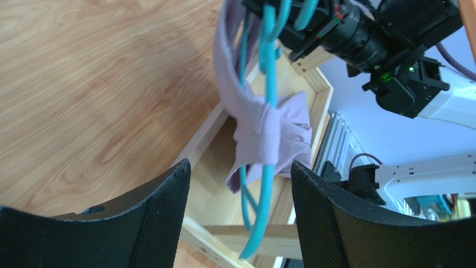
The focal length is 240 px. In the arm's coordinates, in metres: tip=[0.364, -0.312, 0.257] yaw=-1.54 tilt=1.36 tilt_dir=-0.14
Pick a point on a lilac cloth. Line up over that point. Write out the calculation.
Lilac cloth: pixel (273, 132)
Spot straight below the gripper: (132, 208)
Offset right in the picture: about 0.056 m
Offset up in the picture: about 0.049 m
Picture right, in the arm's axes = (cos(yaw), sin(yaw)) = (cos(-1.54), sin(-1.54)) = (0.031, -1.000)
Picture up, in the arm's axes = (-sin(yaw), cos(yaw)) = (1.000, 0.031)
Move = offset right * picture right + offset up * picture up = 0.056 * (0.031, -1.000) + 0.049 * (1.000, 0.031) = (0.051, -0.054) m
Goal = tip + move = (0.364, -0.312) + (0.051, -0.054) = (0.415, -0.366) m
Length of the move = sqrt(0.051^2 + (-0.054)^2) = 0.074 m
Lined up to begin with (within 0.02 m)? 0.074 >= 0.02, so no
